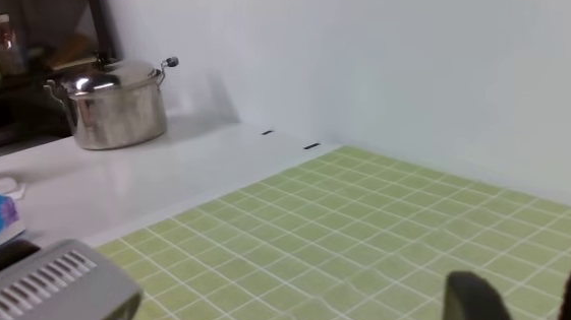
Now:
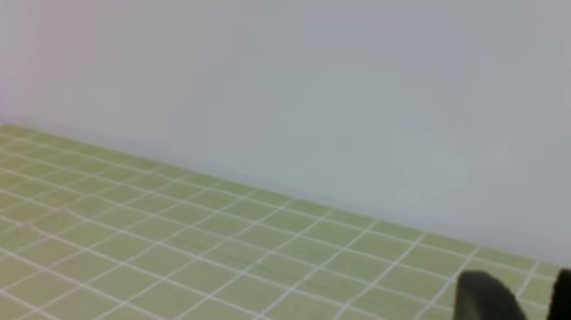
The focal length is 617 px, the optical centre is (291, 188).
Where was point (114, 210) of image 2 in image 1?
[484, 233]
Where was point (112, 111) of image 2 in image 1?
[454, 140]
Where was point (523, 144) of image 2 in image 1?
out of view
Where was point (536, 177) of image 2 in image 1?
out of view
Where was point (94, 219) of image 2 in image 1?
[472, 241]
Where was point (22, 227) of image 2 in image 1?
[416, 244]
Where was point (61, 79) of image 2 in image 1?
[405, 112]
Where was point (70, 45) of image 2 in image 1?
[419, 84]
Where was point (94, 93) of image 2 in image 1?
[437, 125]
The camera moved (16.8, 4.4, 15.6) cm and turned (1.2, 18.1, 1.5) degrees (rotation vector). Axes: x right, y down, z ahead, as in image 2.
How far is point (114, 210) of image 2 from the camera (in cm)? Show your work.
In image 1: (484, 233)
Lens distortion: small
Corrected for the turn = (484, 233) rotated by (-1.2, -18.1, -1.5) degrees = (285, 241)
Parallax in x = 285 - 114 = 171 px
Pixels from centre = 285 - 291 = -6 px
Depth = (focal length * move right - pixels from centre * move ahead) / parallax = (617 * 16.8 - (-6) * 15.6) / 171 = (10365.6 - (-93.6)) / 171 = 10459.2 / 171 = 61.2 cm
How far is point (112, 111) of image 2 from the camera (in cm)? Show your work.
In image 1: (454, 140)
Lens distortion: small
Corrected for the turn = (454, 140) rotated by (-1.2, -18.1, -1.5) degrees = (254, 153)
Parallax in x = 254 - 112 = 142 px
Pixels from centre = 254 - 291 = -37 px
Depth = (focal length * move right - pixels from centre * move ahead) / parallax = (617 * 16.8 - (-37) * 15.6) / 142 = (10365.6 - (-577.2)) / 142 = 10942.8 / 142 = 77.1 cm
